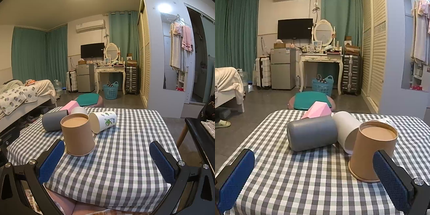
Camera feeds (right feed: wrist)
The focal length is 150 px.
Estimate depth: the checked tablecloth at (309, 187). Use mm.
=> about 227 millimetres
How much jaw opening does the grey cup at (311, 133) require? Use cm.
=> about 6.8 centimetres
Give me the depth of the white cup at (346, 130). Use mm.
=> about 302 millimetres
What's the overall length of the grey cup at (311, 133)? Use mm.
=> about 109 millimetres
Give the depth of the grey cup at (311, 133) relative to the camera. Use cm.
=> about 30.7 centimetres
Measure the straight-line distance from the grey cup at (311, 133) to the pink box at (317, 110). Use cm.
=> about 11.8 centimetres
